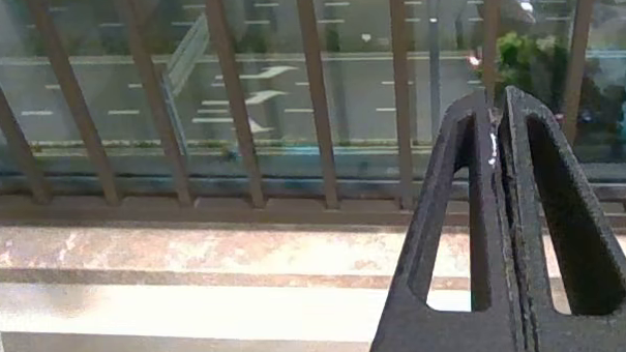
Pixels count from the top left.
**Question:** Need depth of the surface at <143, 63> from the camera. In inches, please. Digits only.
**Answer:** 41.2

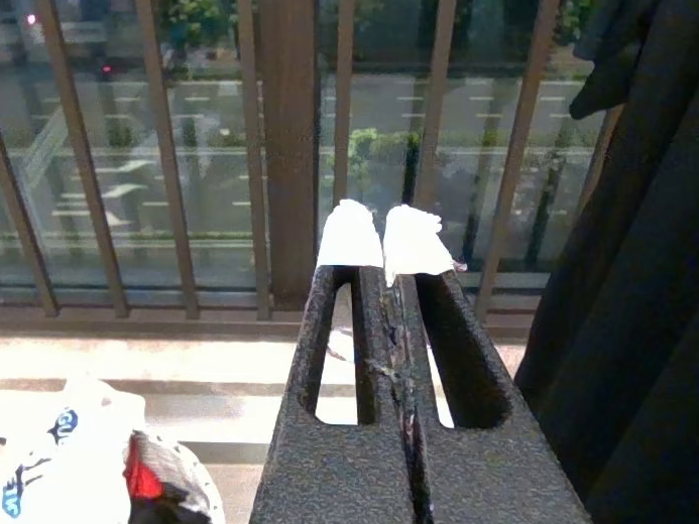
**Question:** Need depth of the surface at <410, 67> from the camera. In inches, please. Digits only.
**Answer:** 35.2

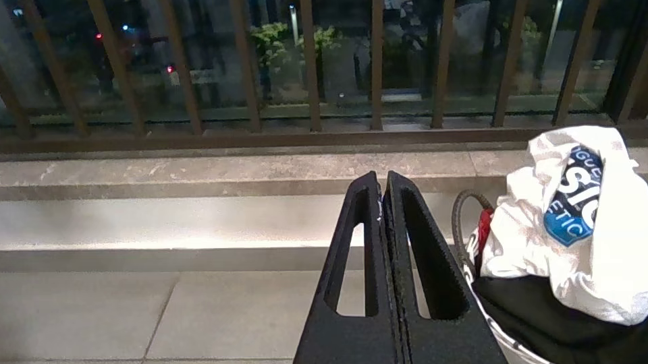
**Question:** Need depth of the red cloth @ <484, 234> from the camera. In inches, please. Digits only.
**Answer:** 25.4

